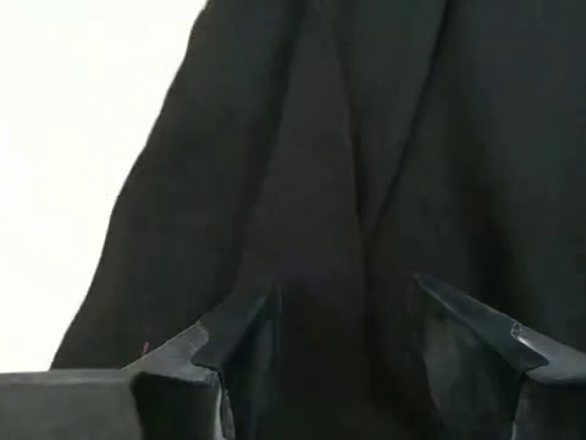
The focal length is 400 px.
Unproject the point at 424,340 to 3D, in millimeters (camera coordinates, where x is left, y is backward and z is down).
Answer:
(-31, -93, 29)

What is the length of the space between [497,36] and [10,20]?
0.212 metres

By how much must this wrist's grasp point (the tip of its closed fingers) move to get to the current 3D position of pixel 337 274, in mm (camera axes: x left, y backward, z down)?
(-1, -21, -2)

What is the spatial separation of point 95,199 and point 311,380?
0.113 metres

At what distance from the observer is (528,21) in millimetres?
139

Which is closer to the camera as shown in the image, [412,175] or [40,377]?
[40,377]

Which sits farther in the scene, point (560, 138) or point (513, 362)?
point (560, 138)

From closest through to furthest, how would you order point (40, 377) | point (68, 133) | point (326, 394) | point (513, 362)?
point (40, 377) → point (513, 362) → point (326, 394) → point (68, 133)

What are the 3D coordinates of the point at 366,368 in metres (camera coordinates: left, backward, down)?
(-0.024, -0.126, 0.048)

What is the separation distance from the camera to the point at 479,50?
139mm

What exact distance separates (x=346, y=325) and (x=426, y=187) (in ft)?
0.183

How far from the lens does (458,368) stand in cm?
7.6

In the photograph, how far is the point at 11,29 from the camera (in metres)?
0.186

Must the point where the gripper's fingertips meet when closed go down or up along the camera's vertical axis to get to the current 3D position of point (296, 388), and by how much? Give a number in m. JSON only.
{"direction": "down", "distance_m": 0.033}

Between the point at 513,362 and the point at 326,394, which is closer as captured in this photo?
the point at 513,362

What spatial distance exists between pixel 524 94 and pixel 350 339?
0.104m

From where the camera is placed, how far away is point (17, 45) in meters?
0.184

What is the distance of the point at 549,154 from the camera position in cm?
13.1

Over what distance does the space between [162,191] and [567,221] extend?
0.462 feet

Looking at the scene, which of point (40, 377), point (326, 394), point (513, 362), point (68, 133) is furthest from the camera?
point (68, 133)

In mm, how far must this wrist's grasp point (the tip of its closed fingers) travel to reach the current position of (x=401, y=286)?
32

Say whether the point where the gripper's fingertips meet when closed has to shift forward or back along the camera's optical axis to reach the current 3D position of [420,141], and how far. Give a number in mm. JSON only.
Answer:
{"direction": "forward", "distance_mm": 33}

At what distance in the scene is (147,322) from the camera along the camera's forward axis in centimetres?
13.9

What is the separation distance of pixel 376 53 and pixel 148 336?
0.427 feet

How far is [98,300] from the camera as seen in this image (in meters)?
0.144

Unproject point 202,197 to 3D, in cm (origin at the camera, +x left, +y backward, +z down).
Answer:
(3.3, -14.6, -0.8)

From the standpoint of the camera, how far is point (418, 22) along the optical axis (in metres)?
0.143
